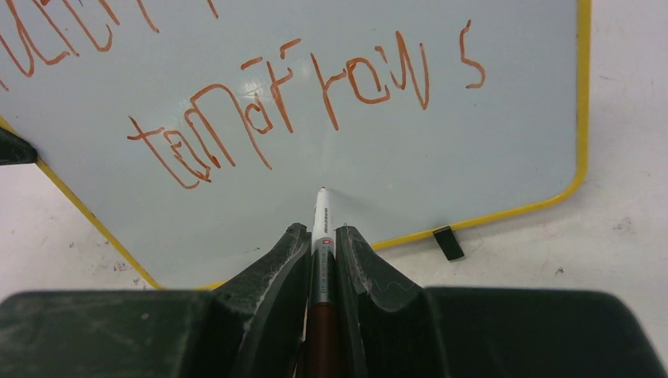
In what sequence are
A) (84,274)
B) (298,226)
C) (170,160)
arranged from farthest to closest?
(84,274)
(170,160)
(298,226)

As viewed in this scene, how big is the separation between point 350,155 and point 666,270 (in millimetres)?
212

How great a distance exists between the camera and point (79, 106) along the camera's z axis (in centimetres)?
21.3

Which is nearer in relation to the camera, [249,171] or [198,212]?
[249,171]

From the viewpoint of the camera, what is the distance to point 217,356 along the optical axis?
0.116 feet

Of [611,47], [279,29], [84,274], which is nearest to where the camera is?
[279,29]

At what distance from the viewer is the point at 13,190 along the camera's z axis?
1.750 ft

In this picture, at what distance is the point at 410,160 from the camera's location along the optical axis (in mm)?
228

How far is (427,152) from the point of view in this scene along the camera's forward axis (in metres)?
0.224

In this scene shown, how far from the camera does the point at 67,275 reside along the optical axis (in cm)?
39.9

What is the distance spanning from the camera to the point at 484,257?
0.257m

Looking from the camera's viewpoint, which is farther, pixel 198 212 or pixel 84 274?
pixel 84 274

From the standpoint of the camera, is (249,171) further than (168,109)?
Yes

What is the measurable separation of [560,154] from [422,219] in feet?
0.320

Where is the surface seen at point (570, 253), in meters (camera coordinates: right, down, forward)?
(0.165, 0.045, 0.239)

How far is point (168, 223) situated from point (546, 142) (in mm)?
271

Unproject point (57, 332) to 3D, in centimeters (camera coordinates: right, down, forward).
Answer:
(-2.4, 1.3, 3.0)

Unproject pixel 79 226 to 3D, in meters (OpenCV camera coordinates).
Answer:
(-0.327, 0.049, 0.435)

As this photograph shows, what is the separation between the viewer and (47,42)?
0.191 m

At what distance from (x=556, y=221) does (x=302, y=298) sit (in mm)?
231

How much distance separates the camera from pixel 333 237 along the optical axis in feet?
0.429

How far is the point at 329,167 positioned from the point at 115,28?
146mm

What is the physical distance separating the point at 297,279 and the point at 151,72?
0.172 meters
